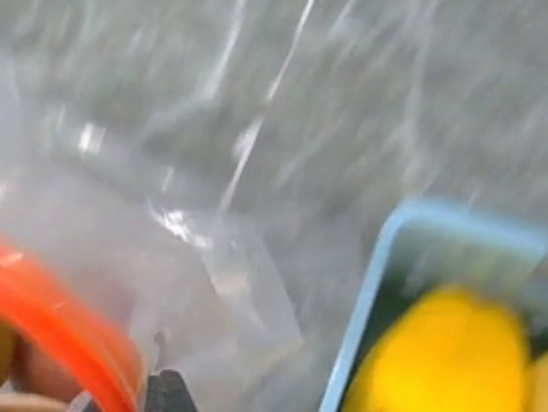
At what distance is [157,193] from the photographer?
16.99 inches

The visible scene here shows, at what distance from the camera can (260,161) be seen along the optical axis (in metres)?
0.442

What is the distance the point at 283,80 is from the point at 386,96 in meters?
0.058

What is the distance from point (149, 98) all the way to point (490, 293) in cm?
21.5

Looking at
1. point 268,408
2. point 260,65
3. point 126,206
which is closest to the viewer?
point 268,408

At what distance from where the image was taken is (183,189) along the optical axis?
1.422ft

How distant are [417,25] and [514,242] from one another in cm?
19.0

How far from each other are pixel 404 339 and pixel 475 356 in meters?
0.029

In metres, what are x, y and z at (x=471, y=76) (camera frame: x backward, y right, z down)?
(-0.471, 0.109, -0.071)

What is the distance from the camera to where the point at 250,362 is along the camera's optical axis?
39.3 cm

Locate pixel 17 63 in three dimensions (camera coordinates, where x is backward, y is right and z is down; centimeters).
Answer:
(-46.4, -15.1, -8.3)

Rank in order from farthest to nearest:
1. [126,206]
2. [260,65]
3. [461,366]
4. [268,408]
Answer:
[260,65]
[126,206]
[268,408]
[461,366]

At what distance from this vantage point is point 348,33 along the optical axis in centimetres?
48.0

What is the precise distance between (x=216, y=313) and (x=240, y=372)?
0.033 m

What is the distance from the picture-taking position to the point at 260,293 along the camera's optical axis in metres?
0.410

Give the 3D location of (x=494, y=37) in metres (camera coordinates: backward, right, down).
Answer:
(-0.483, 0.123, -0.094)

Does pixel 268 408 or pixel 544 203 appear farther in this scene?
pixel 544 203

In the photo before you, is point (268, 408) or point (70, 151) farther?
point (70, 151)

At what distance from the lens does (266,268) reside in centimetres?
41.5

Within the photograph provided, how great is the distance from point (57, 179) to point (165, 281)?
8.5 cm

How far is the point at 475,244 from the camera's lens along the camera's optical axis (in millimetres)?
341

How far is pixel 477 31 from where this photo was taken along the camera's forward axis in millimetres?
484
